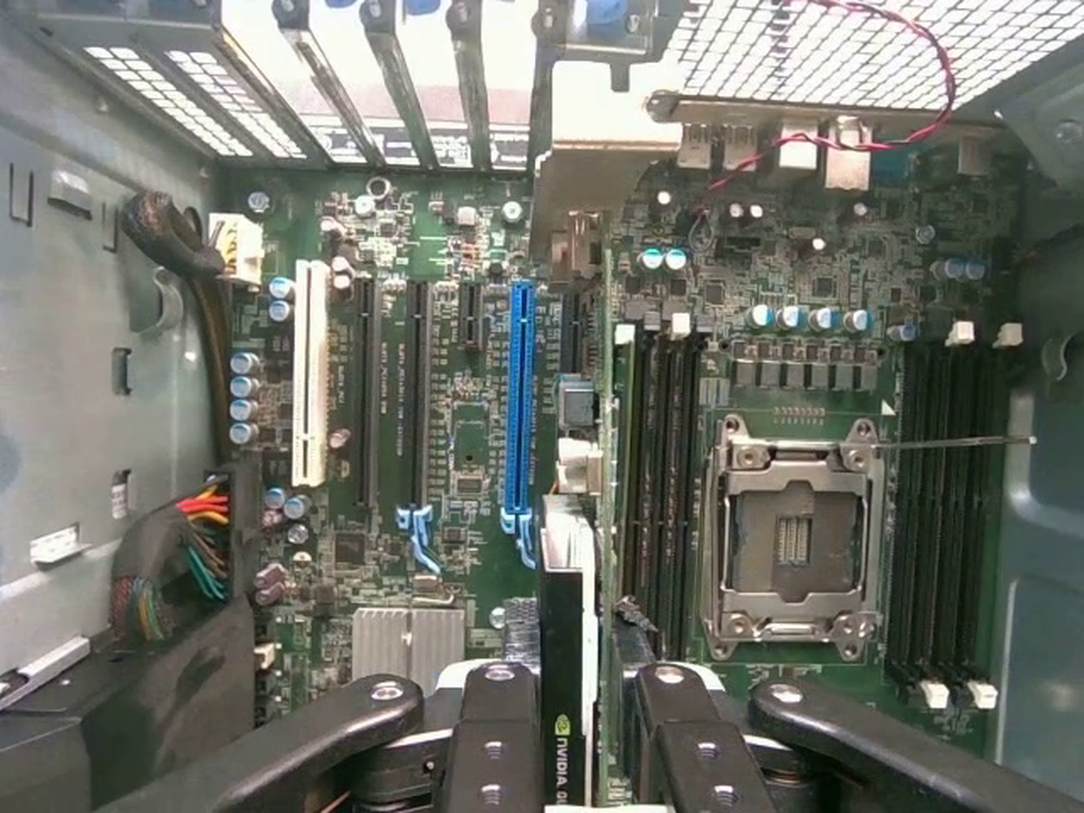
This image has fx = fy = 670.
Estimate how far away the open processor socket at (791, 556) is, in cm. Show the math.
True size ≈ 8.3 cm
Endpoints: (789, 641), (795, 441)
Size in the image = √((795 - 789)² + (641 - 441)²) = 200 px
Distance = focal length · true size / size in the image = 670 · 8.3 / 200 = 27.8 cm
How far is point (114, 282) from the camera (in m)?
0.200
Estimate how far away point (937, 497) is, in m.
0.276
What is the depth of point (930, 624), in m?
0.280
